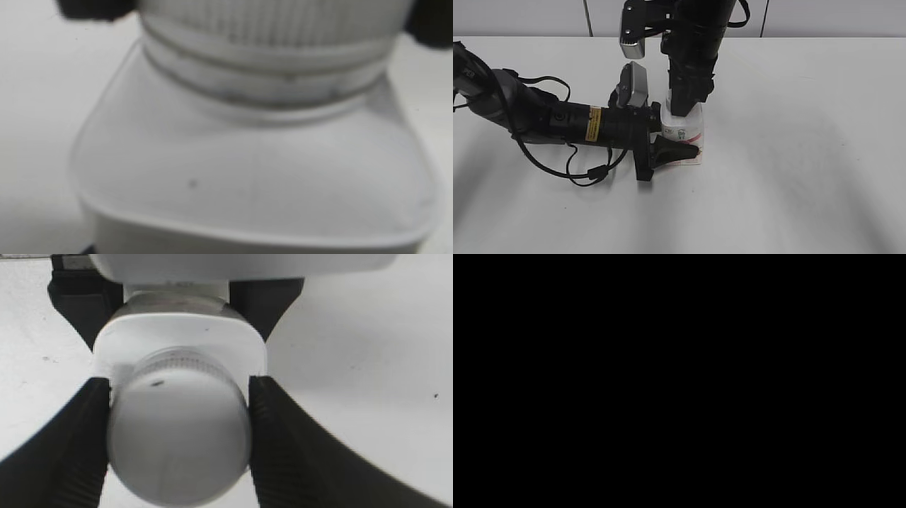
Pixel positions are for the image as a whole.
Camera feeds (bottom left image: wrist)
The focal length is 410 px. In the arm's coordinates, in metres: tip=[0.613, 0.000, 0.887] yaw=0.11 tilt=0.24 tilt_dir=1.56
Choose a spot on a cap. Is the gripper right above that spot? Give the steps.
Cap: pixel (176, 424)
Where the gripper would land: (180, 407)
Offset right in the image ≈ -0.003 m
Offset up in the image ≈ 0.002 m
Image right, in the arm's axes = (cos(yaw), sin(yaw)) = (cos(0.11), sin(0.11)) = (0.994, 0.110)
Image up, in the arm's axes = (-sin(yaw), cos(yaw)) = (-0.110, 0.994)
Move = offset right * image right + offset up * image up = -0.003 * (0.994, 0.110) + 0.002 * (-0.110, 0.994) = (-0.003, 0.002) m
Goal = tip + move = (0.613, 0.000) + (-0.003, 0.002) = (0.610, 0.002) m
Length of the move = sqrt((-0.003)^2 + 0.002^2) = 0.004 m
Lined up (within 0.02 m)? 0.004 < 0.02, so yes
